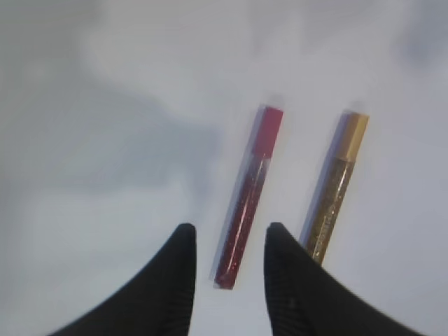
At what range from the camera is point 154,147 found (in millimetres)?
229

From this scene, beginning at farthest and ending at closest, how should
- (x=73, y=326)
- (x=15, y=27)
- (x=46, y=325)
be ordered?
(x=46, y=325), (x=15, y=27), (x=73, y=326)

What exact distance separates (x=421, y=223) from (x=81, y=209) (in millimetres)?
233

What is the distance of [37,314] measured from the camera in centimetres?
24.4

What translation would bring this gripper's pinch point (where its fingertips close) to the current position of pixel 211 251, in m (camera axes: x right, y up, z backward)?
(-0.011, -0.034, -0.119)

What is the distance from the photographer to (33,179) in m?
0.230

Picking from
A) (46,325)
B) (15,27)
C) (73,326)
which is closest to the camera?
(73,326)

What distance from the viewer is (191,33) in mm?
219

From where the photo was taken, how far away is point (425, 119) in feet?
0.757

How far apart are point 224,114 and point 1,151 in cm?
14.8

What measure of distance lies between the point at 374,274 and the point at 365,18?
17.4 cm

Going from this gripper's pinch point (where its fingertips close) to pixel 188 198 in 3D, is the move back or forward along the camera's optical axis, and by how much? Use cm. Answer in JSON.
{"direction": "forward", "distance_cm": 11.3}

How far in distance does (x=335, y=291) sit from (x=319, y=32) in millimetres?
184

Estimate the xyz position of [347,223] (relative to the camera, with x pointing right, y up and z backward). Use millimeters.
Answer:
(85, -46, -240)

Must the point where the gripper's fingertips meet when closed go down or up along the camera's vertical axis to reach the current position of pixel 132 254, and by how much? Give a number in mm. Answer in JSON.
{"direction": "down", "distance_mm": 36}

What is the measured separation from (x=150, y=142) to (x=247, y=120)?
0.215 feet

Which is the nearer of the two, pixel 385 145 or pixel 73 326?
pixel 73 326

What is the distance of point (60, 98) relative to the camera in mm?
223

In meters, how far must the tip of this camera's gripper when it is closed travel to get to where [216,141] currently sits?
0.117

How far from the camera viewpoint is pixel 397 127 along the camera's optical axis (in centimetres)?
23.1

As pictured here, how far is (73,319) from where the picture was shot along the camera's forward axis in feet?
0.804

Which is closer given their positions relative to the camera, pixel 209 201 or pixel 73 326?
pixel 73 326

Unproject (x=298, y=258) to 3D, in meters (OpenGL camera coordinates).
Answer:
(0.020, -0.027, -0.092)

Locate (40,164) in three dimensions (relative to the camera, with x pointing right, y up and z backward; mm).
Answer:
(-121, -5, -229)

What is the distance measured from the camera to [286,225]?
9.40 inches

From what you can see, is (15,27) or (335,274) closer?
(15,27)

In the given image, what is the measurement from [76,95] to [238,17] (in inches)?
4.53
